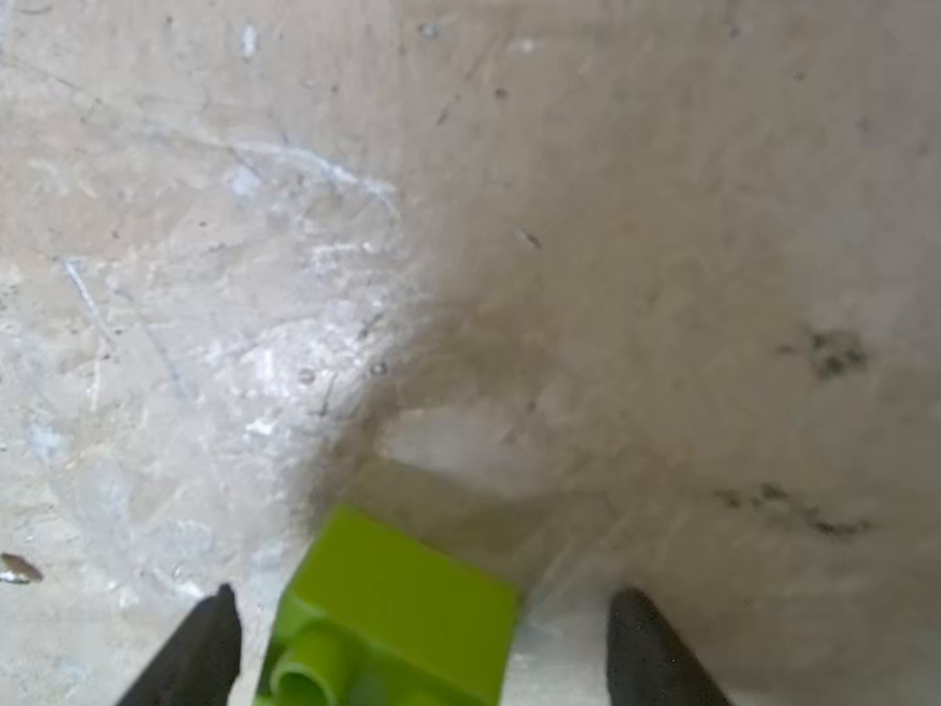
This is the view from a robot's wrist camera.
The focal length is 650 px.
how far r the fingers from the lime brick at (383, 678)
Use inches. 0.3 in
